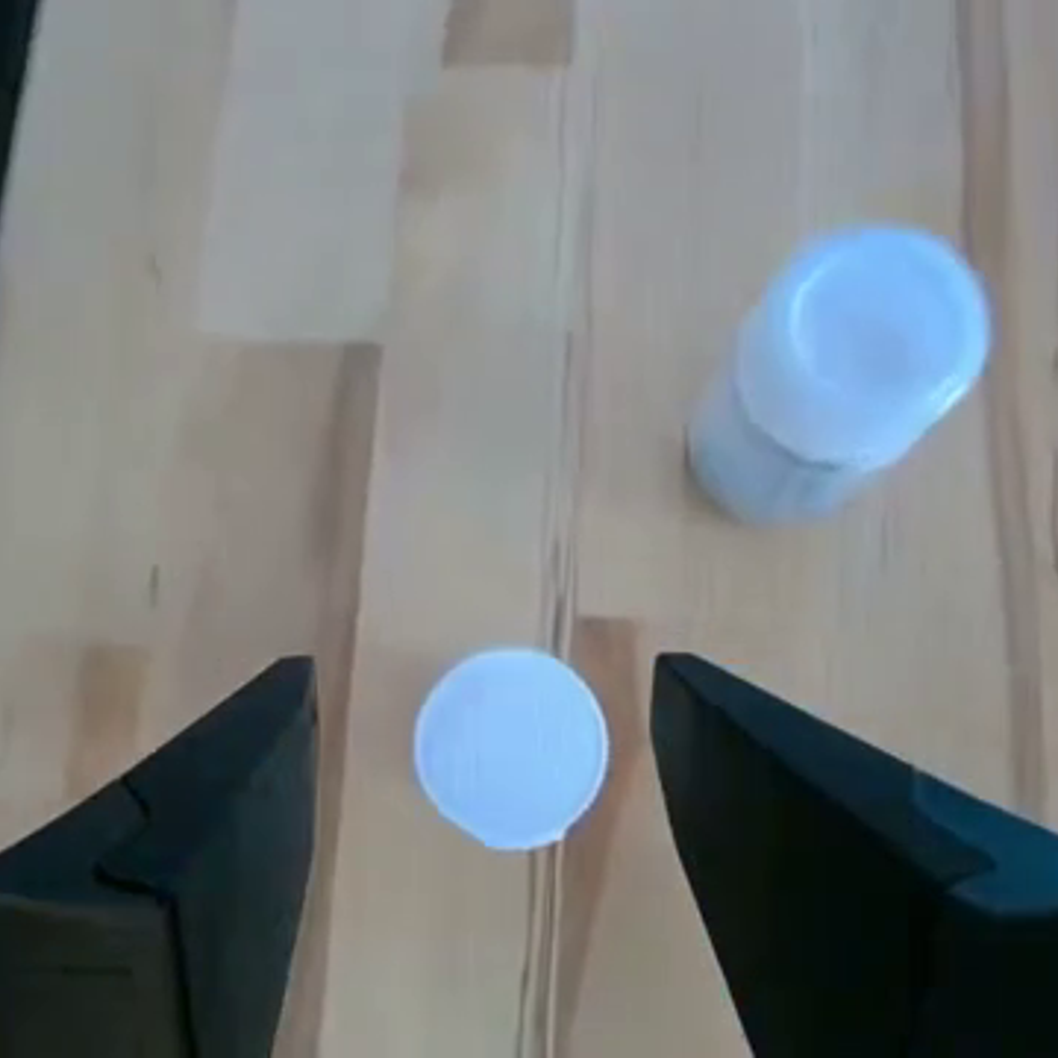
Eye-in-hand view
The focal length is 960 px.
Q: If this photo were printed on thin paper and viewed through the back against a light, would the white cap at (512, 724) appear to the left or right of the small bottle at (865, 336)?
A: right
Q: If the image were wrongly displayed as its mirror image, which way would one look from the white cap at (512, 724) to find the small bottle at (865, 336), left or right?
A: left
